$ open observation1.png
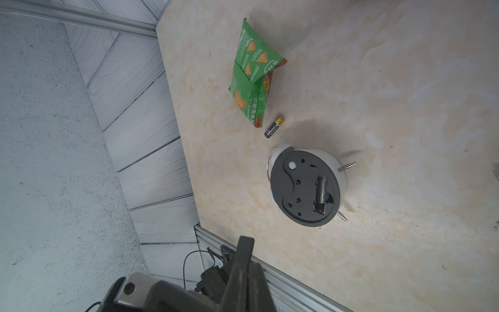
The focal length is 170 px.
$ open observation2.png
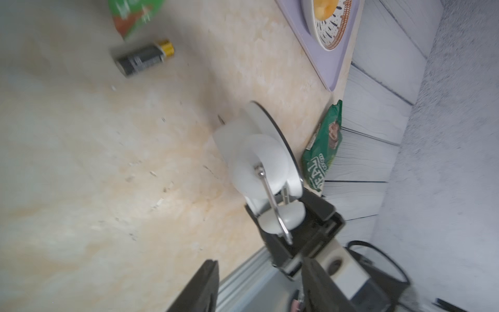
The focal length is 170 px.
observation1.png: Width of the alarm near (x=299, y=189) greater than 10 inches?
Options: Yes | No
No
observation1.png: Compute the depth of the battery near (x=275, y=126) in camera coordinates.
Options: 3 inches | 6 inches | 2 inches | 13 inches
13 inches
